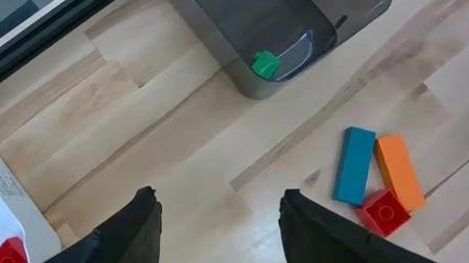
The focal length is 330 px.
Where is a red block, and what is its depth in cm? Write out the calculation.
Location: (382, 213)
Edges: (369, 197), (395, 230)
Apparent span = sqrt((395 - 369)^2 + (230 - 197)^2) = 42 px
Physical span: about 3.6 cm
Depth = focal length * physical span / apparent span = 330 * 3.6 / 42 = 28.3 cm
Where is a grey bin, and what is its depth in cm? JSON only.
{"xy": [284, 6], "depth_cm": 35.2}
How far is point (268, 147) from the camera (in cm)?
33.0
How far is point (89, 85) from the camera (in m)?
0.343
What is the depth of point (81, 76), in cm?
34.4
